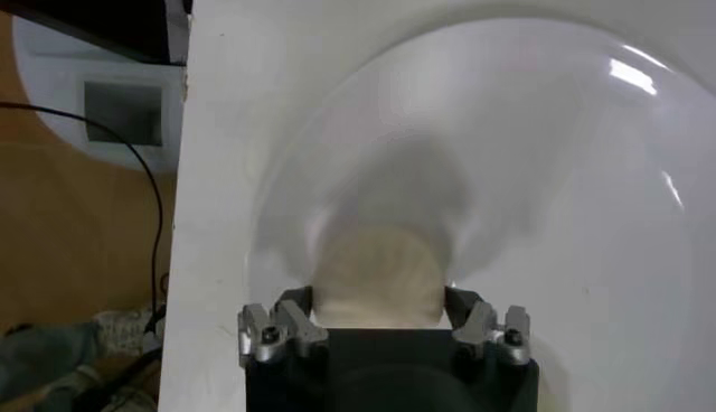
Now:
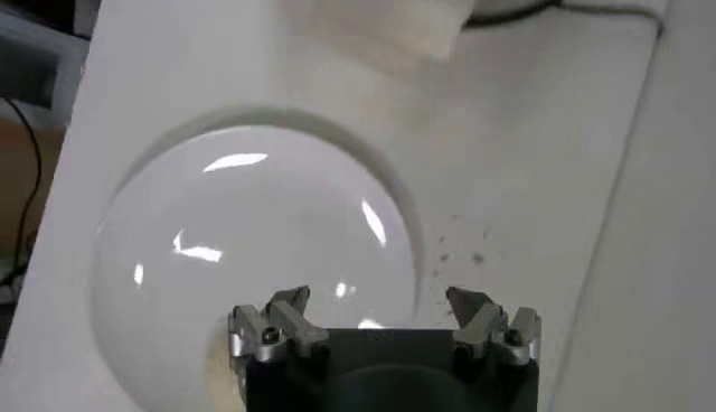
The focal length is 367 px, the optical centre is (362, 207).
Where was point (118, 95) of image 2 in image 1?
[238, 47]
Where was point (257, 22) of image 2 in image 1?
out of view
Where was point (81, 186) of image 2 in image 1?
[211, 187]
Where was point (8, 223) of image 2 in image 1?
[143, 271]
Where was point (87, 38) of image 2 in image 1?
[182, 65]
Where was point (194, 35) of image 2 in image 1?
out of view
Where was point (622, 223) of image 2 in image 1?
out of view
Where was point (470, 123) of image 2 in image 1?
out of view
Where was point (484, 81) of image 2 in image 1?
out of view
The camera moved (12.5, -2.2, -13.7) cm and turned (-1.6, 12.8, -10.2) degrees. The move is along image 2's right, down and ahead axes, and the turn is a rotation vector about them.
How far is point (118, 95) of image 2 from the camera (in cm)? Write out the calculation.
In image 1: (238, 47)
Lens distortion: small
Without the rotation = (238, 47) rotated by (1.6, -12.8, 10.2) degrees = (172, -12)
Shift in y = -12 - 95 = -107 px
Pixels from centre = -12 - 207 = -219 px
Depth = (focal length * move down - pixels from centre * move ahead) / shift = (367 * (-2.2) - (-219) * (-13.7)) / (-107) = (-807.4 - 3000.3) / (-107) = -3807.7 / (-107) = 35.6 cm
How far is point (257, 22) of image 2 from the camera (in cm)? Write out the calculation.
In image 1: out of view, so can't triangulate
Depth ≈ 37.2 cm
